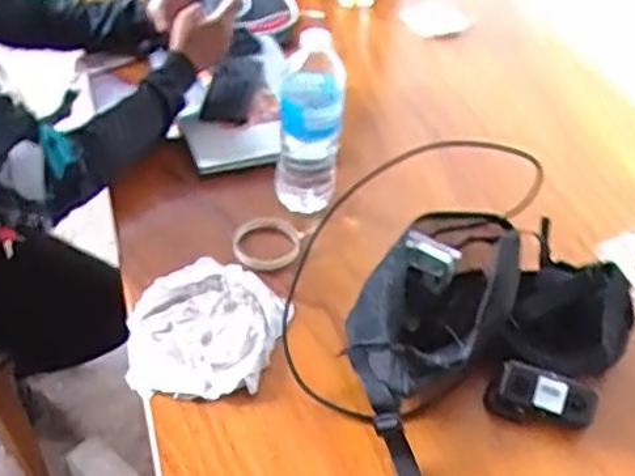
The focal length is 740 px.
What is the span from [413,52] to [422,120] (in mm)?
225

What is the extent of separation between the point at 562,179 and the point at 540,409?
0.370 m

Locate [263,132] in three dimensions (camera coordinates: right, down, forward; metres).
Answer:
(-0.079, -0.154, 1.089)

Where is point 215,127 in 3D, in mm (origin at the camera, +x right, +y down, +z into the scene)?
(-153, -166, 1115)

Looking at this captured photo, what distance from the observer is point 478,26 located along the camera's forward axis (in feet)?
4.656

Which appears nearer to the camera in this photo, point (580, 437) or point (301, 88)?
point (580, 437)

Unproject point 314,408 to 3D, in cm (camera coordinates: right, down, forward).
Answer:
(-0.3, 18.5, 80.5)

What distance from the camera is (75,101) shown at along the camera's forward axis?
4.164ft

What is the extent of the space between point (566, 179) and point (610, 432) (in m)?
0.380

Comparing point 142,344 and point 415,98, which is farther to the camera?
point 415,98

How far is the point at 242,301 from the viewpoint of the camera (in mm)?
902

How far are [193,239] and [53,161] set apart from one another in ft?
0.789

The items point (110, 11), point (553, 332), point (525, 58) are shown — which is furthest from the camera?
point (525, 58)

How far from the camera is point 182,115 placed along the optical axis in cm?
109.1

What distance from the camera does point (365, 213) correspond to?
1016 mm

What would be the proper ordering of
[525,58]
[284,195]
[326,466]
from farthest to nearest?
[525,58] > [284,195] > [326,466]

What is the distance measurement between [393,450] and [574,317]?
265 mm

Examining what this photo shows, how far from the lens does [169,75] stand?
1009mm

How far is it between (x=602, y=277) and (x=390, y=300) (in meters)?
0.250

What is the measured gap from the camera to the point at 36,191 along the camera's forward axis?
102.2 centimetres

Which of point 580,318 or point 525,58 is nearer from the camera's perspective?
point 580,318

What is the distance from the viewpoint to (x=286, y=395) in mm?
815

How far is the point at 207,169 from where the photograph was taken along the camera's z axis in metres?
1.041
